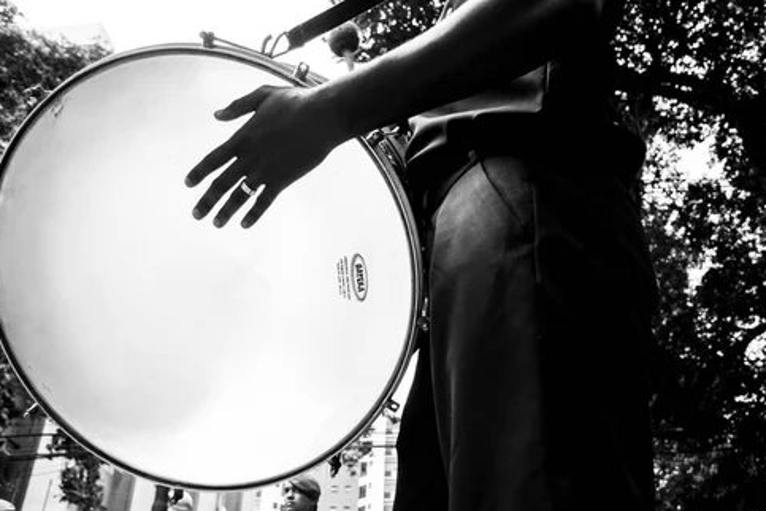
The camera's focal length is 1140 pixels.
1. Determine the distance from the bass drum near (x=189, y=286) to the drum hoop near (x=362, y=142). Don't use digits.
twenty-eight centimetres
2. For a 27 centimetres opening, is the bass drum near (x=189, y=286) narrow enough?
no
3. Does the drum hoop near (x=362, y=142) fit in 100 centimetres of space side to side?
yes
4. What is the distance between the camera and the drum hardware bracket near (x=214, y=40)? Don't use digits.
one hundred thirty-seven centimetres
